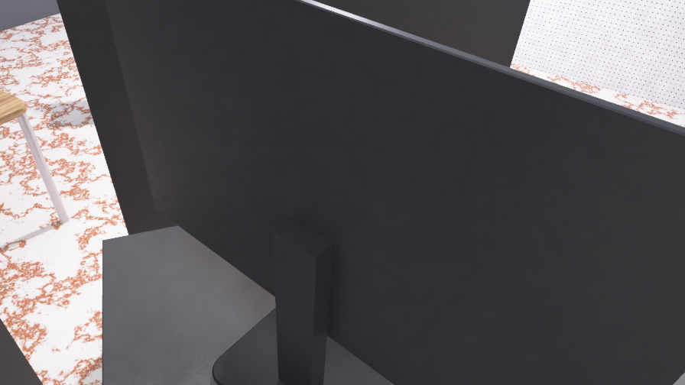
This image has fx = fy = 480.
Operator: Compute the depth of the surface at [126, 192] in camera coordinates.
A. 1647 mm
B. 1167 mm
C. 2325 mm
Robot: B
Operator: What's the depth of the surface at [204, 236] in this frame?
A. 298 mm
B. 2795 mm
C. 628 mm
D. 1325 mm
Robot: C
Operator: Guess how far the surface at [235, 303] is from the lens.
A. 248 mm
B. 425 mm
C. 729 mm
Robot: C
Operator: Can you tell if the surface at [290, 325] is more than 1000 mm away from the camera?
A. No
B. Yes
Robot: A
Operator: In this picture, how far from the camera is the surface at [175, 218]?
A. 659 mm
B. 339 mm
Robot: A
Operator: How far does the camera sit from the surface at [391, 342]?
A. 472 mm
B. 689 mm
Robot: A
